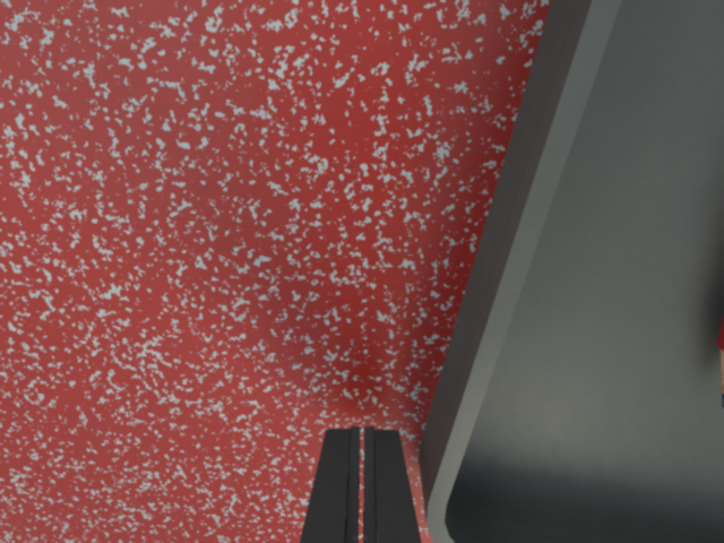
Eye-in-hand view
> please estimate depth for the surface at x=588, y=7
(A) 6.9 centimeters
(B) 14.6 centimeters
A
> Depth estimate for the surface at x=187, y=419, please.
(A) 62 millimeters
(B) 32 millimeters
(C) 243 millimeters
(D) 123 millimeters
D
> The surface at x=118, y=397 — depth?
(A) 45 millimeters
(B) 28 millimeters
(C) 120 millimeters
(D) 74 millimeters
C
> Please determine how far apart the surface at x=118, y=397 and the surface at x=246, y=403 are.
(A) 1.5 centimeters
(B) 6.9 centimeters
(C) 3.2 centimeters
C
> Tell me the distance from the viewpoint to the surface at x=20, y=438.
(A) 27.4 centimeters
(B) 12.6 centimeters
B
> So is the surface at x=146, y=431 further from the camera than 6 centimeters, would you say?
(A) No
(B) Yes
B
